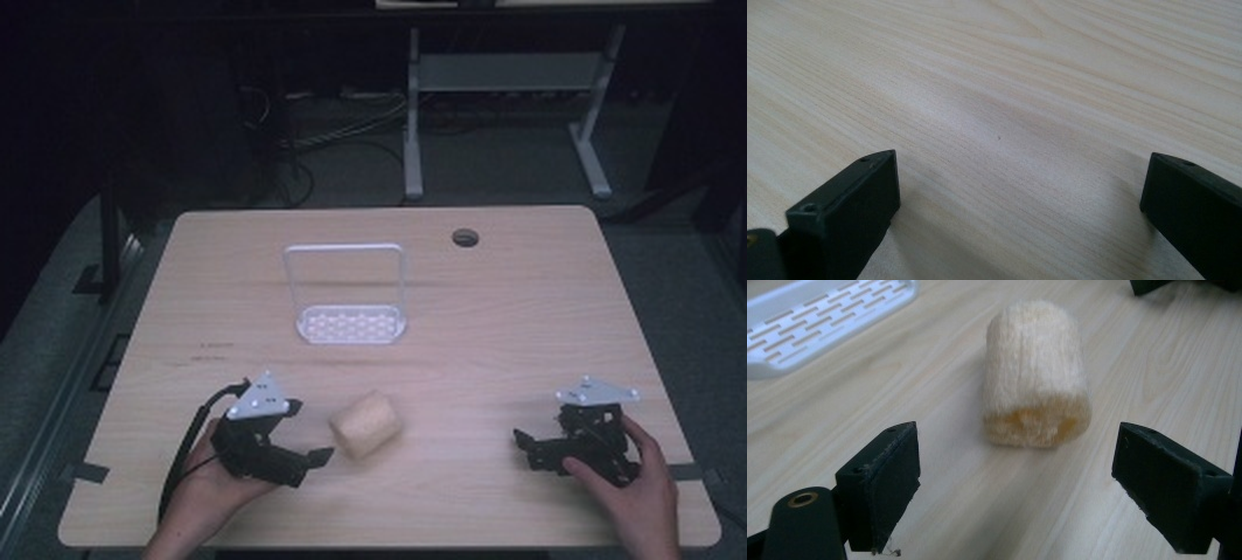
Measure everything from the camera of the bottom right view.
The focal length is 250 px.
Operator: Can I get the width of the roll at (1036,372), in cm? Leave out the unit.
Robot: 5.3
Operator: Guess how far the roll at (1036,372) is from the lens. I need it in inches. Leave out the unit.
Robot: 4.8
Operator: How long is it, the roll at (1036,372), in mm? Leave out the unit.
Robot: 87
